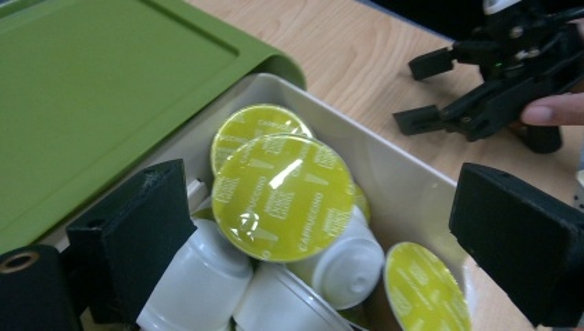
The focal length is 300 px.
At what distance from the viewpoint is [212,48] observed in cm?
14.1

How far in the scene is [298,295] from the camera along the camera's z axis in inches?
4.42

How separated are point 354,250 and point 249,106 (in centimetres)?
8.4

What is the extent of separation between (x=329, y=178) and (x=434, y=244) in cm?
8.2

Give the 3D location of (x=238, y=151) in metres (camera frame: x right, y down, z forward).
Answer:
(-0.022, -0.006, 0.122)

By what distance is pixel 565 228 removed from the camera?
60 mm

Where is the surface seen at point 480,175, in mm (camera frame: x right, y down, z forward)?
(52, 3, 82)

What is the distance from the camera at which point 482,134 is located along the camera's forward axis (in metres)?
0.224

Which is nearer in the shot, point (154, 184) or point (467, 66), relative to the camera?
point (154, 184)

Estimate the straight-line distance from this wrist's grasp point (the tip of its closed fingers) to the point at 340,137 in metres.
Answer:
0.041

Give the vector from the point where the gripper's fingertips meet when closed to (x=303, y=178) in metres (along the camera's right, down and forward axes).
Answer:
(-0.005, -0.003, 0.000)

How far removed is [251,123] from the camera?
148 mm

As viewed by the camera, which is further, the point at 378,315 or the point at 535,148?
the point at 535,148

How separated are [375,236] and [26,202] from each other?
0.523ft

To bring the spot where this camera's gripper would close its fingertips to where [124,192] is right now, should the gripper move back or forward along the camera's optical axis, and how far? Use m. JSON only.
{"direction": "back", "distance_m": 0.041}

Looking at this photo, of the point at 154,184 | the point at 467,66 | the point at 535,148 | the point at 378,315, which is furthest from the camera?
the point at 467,66

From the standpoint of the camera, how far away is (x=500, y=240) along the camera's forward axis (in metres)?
0.076

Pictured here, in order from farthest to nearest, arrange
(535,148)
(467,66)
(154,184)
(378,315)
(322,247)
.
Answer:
1. (467,66)
2. (535,148)
3. (378,315)
4. (322,247)
5. (154,184)

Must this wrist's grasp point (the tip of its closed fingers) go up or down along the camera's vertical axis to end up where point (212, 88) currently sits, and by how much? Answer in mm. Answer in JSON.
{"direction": "up", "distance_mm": 39}

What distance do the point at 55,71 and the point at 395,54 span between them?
1.065 ft

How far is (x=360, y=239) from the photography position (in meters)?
0.130

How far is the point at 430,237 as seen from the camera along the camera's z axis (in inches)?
6.10

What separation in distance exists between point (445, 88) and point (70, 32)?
326mm

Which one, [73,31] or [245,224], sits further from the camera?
[73,31]

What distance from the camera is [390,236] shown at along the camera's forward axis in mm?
169

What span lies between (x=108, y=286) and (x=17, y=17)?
0.162 metres

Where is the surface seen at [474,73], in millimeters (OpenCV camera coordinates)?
(207, -105, 337)
